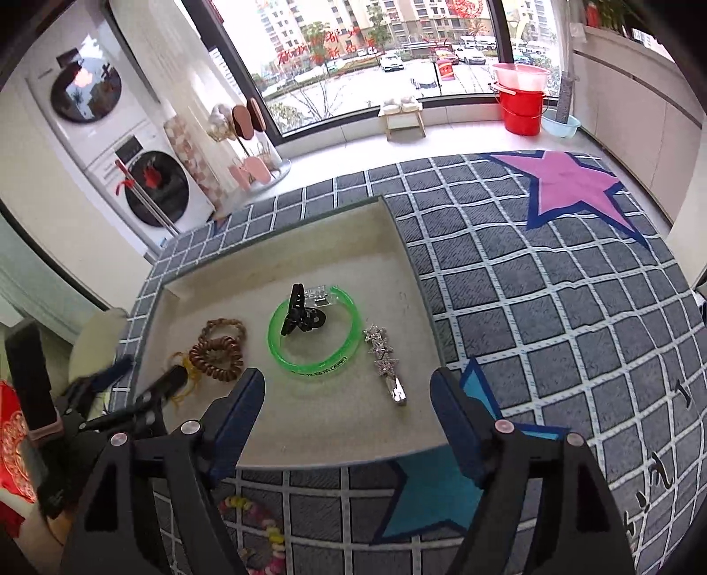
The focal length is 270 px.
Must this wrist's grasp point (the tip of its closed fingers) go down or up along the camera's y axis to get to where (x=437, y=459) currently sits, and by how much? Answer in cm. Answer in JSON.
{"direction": "down", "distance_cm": 5.9}

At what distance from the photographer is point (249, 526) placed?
14.0cm

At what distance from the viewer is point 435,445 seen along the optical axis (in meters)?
0.116

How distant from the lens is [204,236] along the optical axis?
1.259 ft

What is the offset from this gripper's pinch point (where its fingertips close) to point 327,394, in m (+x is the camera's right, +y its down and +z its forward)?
(-0.014, 0.028, 0.054)

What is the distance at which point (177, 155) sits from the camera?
1.321 m

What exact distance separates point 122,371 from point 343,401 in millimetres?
239

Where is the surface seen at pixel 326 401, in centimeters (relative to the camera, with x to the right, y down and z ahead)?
(-1.3, 6.9, 17.9)

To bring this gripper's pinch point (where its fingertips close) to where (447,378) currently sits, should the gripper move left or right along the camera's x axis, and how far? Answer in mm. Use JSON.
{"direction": "right", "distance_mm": 37}

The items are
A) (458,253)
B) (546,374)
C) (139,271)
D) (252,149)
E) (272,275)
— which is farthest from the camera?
(252,149)

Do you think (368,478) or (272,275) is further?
(272,275)

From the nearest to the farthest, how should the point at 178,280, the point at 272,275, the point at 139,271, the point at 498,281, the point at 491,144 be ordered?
the point at 498,281 → the point at 272,275 → the point at 178,280 → the point at 139,271 → the point at 491,144

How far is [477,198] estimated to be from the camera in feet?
0.797

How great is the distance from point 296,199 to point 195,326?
206 mm

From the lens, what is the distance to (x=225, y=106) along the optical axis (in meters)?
1.253

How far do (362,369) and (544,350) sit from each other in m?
0.131

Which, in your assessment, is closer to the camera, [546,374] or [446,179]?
[546,374]

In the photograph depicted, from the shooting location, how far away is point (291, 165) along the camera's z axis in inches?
67.89

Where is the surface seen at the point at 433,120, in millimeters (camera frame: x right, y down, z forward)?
(583, -1212, 1460)

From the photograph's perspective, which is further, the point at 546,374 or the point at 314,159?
the point at 314,159

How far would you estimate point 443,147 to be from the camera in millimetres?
1294

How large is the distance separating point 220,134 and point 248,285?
1653 mm

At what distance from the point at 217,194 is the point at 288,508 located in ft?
6.543

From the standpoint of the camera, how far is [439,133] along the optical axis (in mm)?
1407

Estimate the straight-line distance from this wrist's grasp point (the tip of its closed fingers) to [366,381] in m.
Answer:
0.054

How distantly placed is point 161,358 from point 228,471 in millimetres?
263

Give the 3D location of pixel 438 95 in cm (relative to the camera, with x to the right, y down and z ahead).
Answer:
(62.2, -138.8, 136.3)
